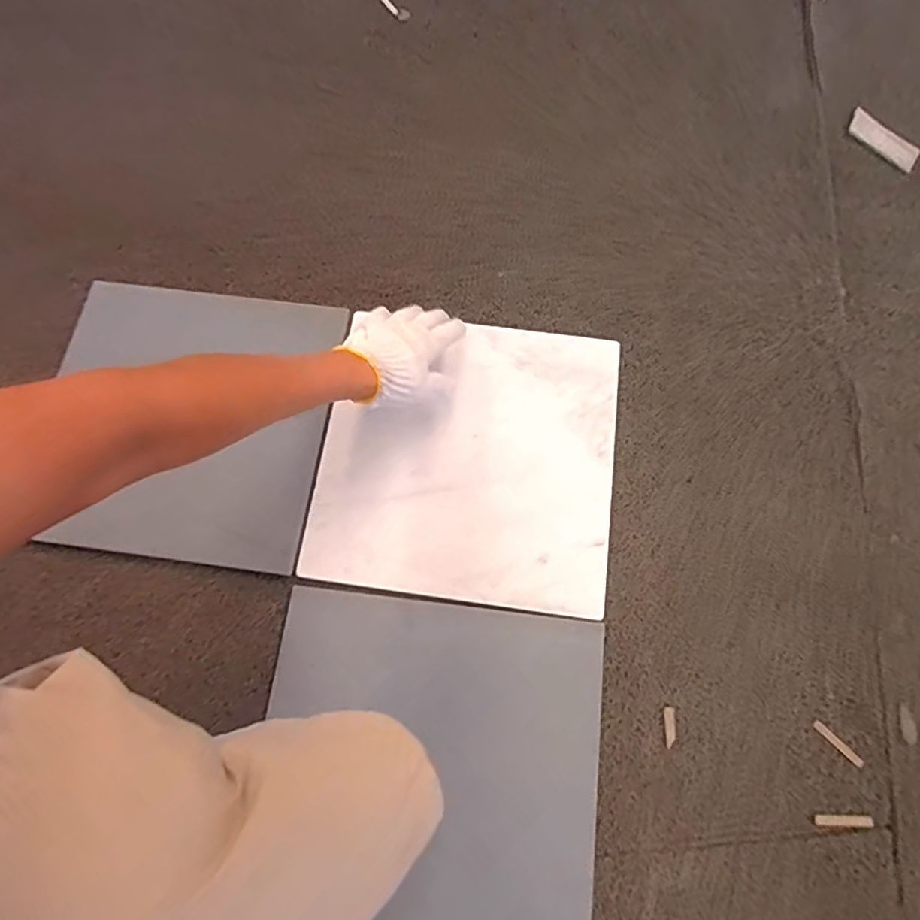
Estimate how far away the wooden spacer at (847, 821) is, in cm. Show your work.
Edge pixels: (813, 821), (874, 822)
Real size ≈ 5.3 cm
Size in pixels = √((874 - 813)² + (822 - 821)²) = 61 px
Focal length ≈ 560 px
Depth = focal length × real size / size in pixels = 560 × 5.3 / 61 = 48.7 cm
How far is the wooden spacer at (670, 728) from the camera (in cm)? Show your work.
Edge pixels: (666, 706), (670, 749)
Real size ≈ 4.0 cm
Size in pixels = √((670 - 666)² + (749 - 706)²) = 43 px
Depth = focal length × real size / size in pixels = 560 × 4.0 / 43 = 52.1 cm
